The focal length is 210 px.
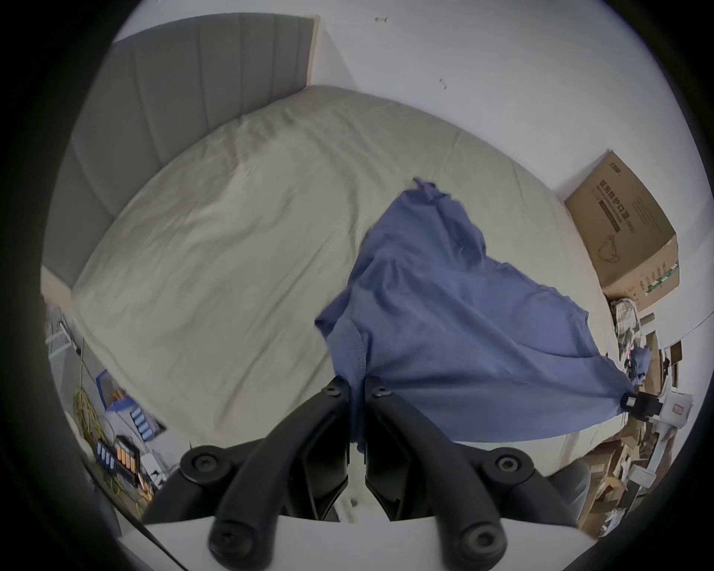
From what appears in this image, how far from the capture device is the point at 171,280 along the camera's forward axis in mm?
194

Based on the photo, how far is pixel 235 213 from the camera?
10.05 inches

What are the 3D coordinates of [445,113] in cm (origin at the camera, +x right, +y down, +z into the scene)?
(39.9, -78.1, 68.9)

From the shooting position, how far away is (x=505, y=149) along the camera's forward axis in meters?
0.714

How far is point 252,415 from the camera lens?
0.158 m

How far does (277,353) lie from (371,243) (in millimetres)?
173

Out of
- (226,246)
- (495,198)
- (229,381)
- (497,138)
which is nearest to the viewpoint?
(229,381)

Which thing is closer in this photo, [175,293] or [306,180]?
[175,293]

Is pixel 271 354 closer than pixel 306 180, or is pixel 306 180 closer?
pixel 271 354

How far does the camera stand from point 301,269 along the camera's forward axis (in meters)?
0.237

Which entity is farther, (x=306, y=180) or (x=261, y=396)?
(x=306, y=180)

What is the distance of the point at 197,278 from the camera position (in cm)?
20.4

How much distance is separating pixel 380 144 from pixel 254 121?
13.34 inches

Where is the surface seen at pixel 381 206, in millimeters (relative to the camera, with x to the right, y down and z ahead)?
(38, -124, 312)

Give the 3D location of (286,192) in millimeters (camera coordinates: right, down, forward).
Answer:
(-108, -142, 288)

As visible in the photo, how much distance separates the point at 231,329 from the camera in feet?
0.626

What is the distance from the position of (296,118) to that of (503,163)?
76.9cm

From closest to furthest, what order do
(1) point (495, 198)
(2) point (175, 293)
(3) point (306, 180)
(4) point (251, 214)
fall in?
(2) point (175, 293)
(4) point (251, 214)
(3) point (306, 180)
(1) point (495, 198)

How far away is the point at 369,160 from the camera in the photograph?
36.9 centimetres

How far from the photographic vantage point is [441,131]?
58.3 cm

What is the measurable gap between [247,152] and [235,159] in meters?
0.030

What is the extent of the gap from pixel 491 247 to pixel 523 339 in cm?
17.4

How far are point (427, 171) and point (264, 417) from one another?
50.5cm
